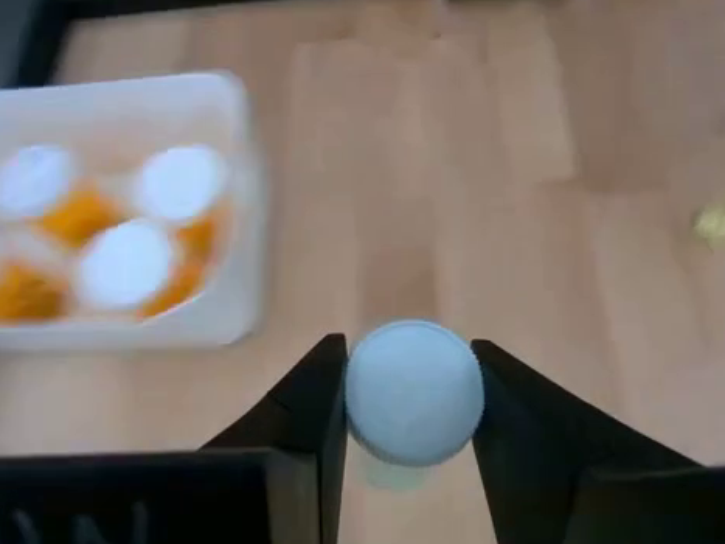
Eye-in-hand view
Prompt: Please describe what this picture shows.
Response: A black gripper holds an object with a round, pale bluish-white top above a wooden surface, with a whitish bin of white-capped orange bottles to the left and a small yellowish object at the right edge.

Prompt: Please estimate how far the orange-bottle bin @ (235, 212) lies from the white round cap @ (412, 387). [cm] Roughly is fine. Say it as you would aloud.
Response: nineteen centimetres

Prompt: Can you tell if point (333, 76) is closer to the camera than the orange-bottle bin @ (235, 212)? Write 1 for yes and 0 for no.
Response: 0

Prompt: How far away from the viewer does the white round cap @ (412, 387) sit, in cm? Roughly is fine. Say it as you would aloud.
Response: nine centimetres

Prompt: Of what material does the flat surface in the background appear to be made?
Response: Light-coloured wood

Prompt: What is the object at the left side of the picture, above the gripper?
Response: It is a whitish bin holding orange bottles with white caps.

